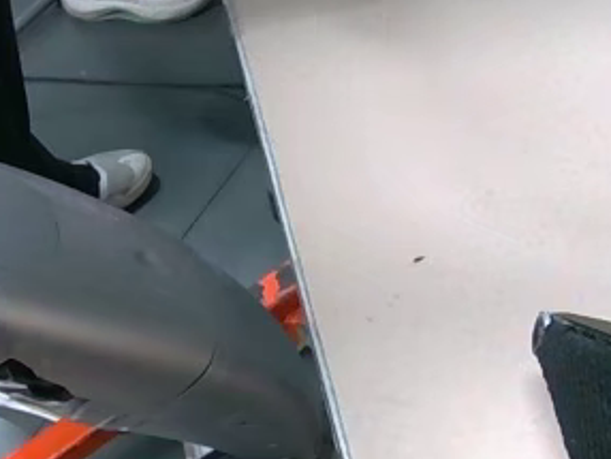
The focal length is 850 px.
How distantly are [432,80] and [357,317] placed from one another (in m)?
0.055

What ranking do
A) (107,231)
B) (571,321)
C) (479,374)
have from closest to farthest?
(571,321) → (479,374) → (107,231)

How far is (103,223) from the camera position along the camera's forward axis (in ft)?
1.239

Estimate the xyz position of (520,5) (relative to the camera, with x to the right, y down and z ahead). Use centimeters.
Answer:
(4.2, -4.4, 17.7)

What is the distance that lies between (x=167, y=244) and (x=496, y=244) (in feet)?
0.963

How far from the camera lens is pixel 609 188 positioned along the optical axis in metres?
0.145

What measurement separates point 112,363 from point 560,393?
303 mm

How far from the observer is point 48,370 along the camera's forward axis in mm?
358

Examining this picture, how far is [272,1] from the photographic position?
187mm

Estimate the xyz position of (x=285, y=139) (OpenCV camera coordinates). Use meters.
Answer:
(-0.004, -0.017, 0.161)

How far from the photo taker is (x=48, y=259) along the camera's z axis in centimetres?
33.9

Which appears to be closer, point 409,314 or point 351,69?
point 409,314

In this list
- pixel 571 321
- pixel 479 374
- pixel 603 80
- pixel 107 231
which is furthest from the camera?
pixel 107 231

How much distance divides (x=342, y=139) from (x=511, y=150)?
1.14 inches

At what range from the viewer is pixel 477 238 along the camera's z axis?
141 mm

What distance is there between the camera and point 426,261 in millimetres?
139

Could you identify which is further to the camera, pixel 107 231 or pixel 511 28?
pixel 107 231

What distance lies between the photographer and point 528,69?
0.165 m

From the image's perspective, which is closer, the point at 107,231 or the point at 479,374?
the point at 479,374

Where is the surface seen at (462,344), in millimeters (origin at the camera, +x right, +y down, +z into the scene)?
(23, 17, 129)

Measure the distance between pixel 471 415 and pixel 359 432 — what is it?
0.015 metres

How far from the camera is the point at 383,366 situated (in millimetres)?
128

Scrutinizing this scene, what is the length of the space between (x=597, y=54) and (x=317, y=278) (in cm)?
7.0
